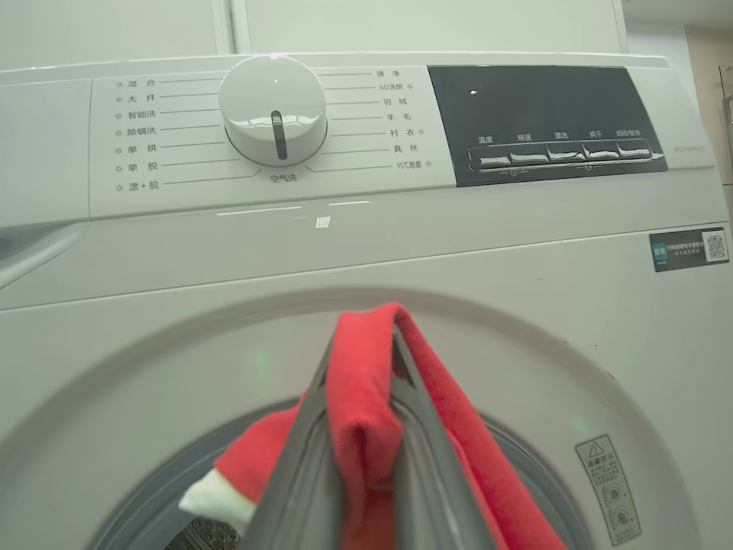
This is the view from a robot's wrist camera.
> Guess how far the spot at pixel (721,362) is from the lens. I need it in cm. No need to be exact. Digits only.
21
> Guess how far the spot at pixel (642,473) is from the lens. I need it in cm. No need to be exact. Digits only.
22
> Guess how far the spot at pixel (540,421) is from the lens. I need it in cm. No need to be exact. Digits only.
21
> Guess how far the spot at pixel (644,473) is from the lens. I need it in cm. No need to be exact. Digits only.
22
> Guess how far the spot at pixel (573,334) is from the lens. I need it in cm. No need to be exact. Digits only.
20
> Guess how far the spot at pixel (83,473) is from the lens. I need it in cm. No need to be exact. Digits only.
17
